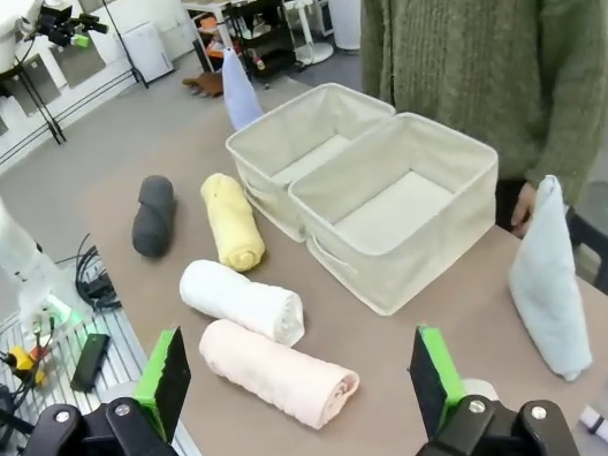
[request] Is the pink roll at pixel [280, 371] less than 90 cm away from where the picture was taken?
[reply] Yes.
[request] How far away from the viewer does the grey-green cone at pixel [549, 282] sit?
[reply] 47.0 cm.
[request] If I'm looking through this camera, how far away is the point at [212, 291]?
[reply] 63.5 cm.
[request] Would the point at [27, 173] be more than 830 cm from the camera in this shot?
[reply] No.
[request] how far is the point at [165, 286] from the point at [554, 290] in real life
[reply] 66.2 cm.
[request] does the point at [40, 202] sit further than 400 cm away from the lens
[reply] No.
